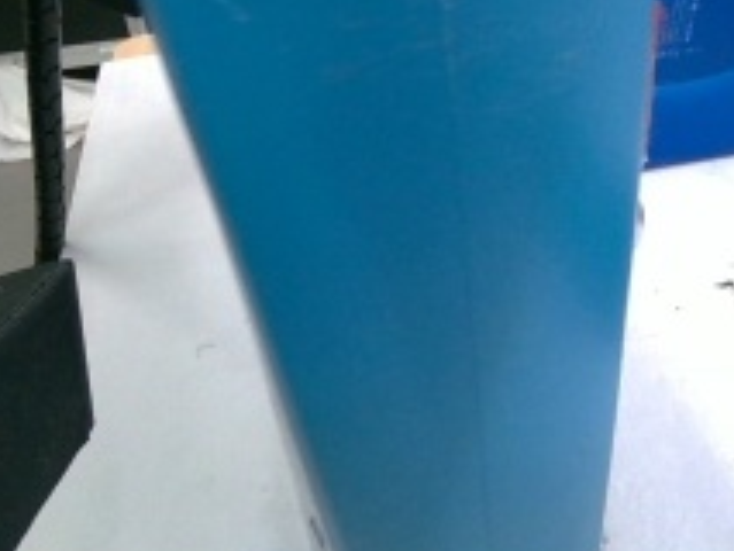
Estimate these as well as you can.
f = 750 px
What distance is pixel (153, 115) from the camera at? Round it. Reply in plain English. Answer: Depth: 42 centimeters.
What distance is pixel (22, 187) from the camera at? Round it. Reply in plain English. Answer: Depth: 162 centimeters.
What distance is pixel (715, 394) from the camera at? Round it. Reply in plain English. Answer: Depth: 24 centimeters.
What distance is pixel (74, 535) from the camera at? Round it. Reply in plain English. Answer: Depth: 22 centimeters.
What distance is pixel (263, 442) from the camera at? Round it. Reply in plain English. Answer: Depth: 24 centimeters.
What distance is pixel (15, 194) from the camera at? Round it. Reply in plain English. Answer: Depth: 159 centimeters.
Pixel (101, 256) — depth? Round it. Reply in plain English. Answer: It's 32 centimeters away.
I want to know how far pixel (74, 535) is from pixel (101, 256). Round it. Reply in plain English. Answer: Approximately 13 centimeters.
